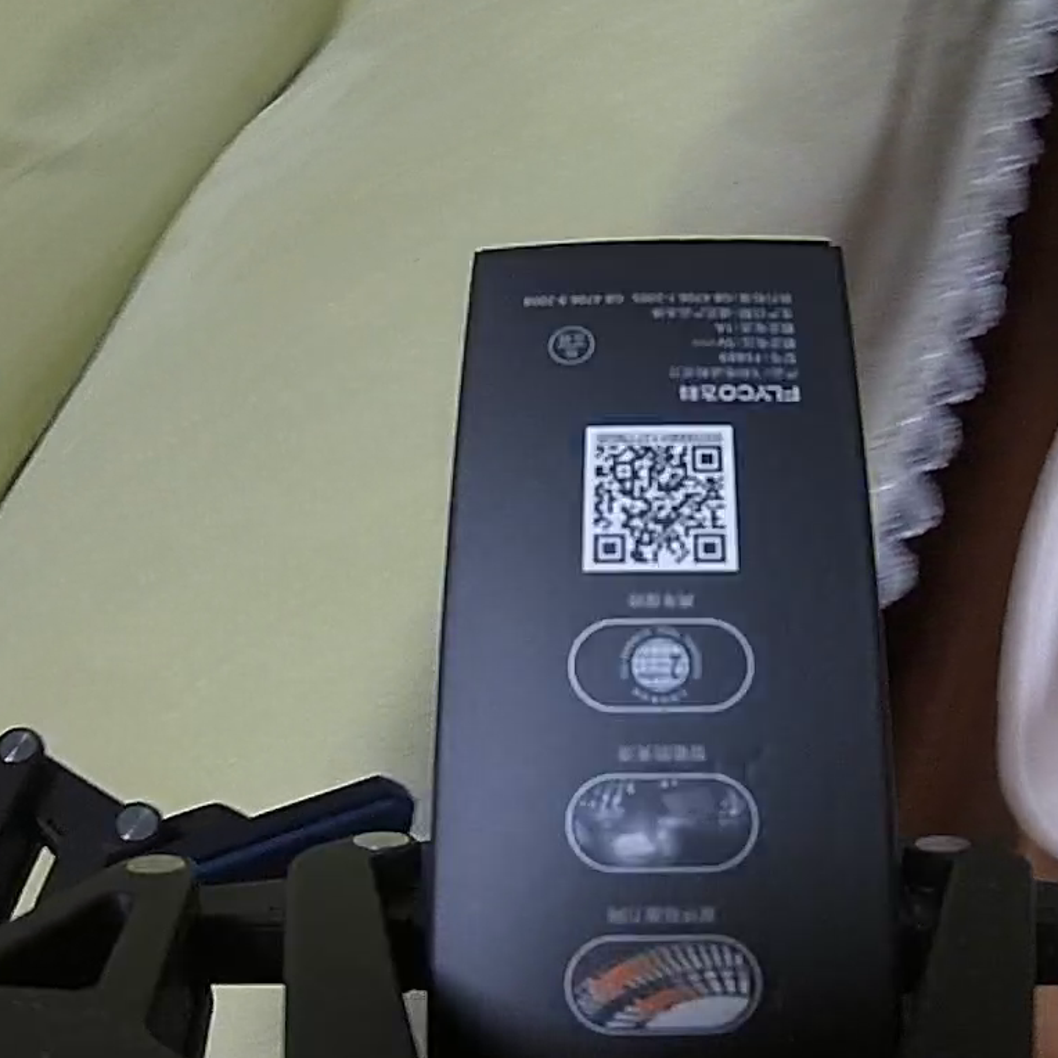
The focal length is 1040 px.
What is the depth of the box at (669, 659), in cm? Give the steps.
Actual size: about 4.2 cm
Edge pixels: (442, 659), (881, 659)
Size in pixels = 881 - 442 = 439 px
Distance from the camera = focal length * actual size / size in pixels = 1040 * 4.2 / 439 = 9.9 cm
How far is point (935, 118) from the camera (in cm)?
62.1
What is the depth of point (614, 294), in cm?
11.3
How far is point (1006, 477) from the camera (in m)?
0.749
